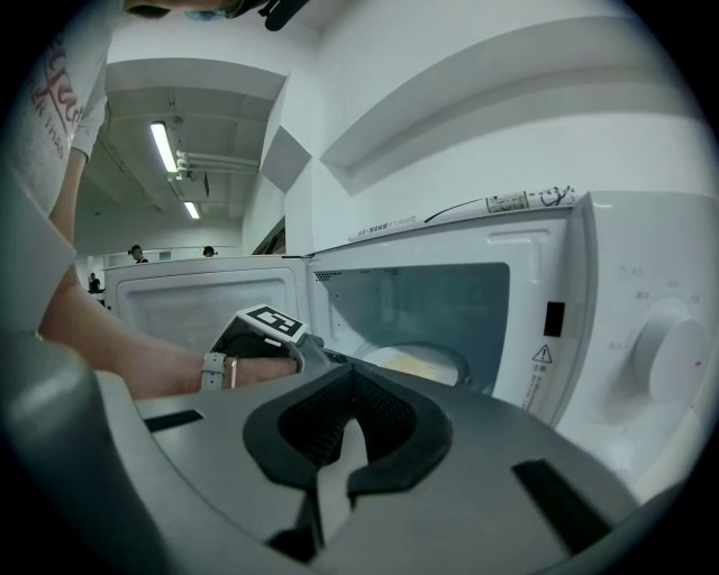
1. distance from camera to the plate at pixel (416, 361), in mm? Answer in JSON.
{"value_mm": 262}
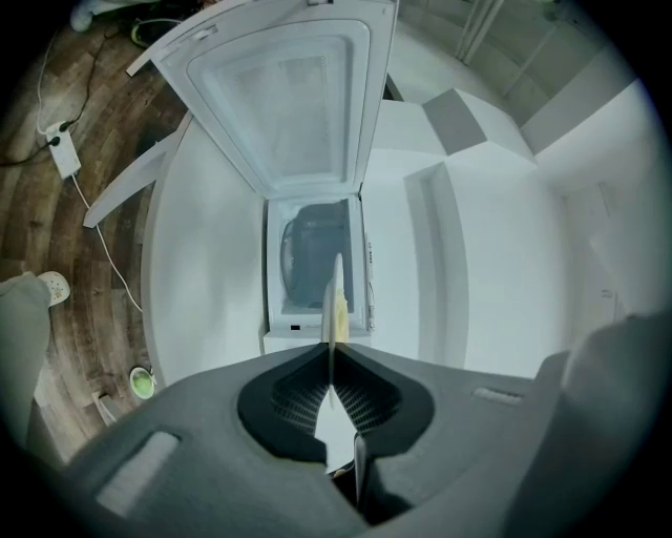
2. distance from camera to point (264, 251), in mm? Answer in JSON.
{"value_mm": 387}
